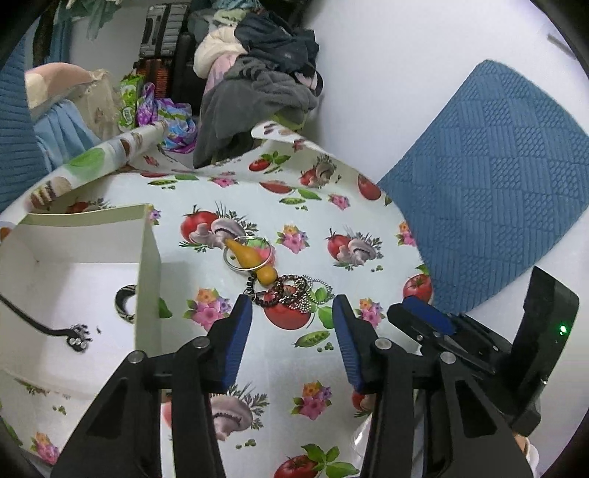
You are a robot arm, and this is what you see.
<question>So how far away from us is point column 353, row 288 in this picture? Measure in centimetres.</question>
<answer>About 35.9 cm from the camera.</answer>
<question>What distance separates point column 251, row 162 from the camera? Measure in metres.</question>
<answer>Roughly 0.662 m.</answer>
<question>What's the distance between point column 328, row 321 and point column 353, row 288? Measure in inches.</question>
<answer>About 3.3 in, straight-line.</answer>
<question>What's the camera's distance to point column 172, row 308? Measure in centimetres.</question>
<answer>It's about 23.4 cm away.</answer>
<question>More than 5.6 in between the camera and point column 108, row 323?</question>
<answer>Yes</answer>
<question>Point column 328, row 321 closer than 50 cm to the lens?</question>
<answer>Yes</answer>
